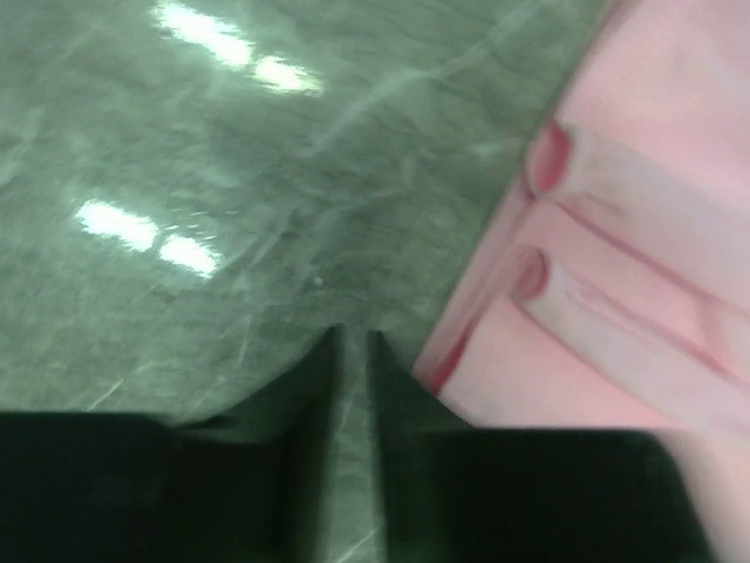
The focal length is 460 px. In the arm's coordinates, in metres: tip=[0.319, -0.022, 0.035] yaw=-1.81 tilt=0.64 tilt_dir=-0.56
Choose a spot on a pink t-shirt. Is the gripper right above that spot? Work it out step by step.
Pink t-shirt: pixel (598, 313)
Going straight down, the gripper lands at: (343, 313)
Gap right in the image ≈ 0.098 m
Gap up in the image ≈ -0.002 m
Image right, in the arm's axes = (cos(yaw), sin(yaw)) = (cos(-1.81), sin(-1.81)) = (-0.237, -0.972)
Image up, in the arm's axes = (-sin(yaw), cos(yaw)) = (0.972, -0.237)
Move = gap right × image right + gap up × image up = 0.098 × (-0.237, -0.972) + (-0.002) × (0.972, -0.237) = (-0.025, -0.095) m
Target = tip + move = (0.319, -0.022) + (-0.025, -0.095) = (0.294, -0.117) m
Distance to move = √((-0.025)² + (-0.095)²) = 0.098 m
Lined up (within 0.02 m)? 0.098 ≥ 0.02, so no
